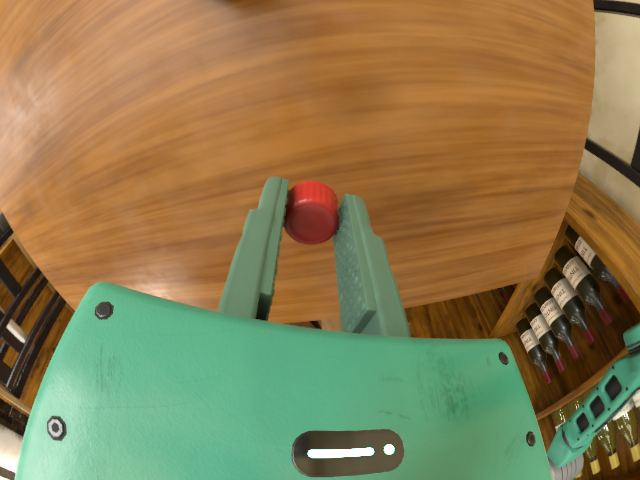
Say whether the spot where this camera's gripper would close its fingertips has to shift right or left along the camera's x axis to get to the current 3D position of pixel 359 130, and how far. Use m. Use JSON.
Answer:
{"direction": "right", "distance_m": 0.033}

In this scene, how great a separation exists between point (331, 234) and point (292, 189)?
0.096 ft

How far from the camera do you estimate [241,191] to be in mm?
208

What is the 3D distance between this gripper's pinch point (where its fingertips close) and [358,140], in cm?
7.0

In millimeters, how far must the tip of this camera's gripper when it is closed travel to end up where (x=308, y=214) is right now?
30

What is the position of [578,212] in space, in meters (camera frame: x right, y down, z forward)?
(0.667, -0.071, 0.446)

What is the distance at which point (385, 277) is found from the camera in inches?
3.41

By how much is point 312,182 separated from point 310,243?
0.030m

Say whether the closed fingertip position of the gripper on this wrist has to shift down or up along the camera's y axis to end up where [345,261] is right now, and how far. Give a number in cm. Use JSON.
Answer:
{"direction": "down", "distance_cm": 3.5}

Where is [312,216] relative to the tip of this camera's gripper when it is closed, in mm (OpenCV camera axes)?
(1, 16, -25)

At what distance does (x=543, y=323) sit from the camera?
69.7 centimetres

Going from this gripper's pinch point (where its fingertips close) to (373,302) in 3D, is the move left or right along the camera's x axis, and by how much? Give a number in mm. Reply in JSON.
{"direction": "right", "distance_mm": 21}

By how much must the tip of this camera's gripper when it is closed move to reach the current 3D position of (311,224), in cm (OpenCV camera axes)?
(0.0, 1.9, -2.2)

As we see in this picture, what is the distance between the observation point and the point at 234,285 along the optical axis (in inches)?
2.64

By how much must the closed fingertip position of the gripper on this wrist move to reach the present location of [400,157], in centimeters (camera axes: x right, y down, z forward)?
(6.7, -3.7, 4.8)

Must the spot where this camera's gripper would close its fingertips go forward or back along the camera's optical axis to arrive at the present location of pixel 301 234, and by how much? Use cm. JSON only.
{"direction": "back", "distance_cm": 1.8}

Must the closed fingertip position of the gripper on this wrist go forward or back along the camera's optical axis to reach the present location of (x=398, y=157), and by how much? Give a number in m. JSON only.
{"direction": "forward", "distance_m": 0.048}

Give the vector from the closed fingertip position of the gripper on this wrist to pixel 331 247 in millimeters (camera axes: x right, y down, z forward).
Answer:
(15, 34, 103)

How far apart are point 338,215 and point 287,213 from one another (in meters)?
0.023

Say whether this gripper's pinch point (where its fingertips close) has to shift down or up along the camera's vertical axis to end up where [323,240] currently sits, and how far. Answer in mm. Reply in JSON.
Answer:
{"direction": "down", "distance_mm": 27}
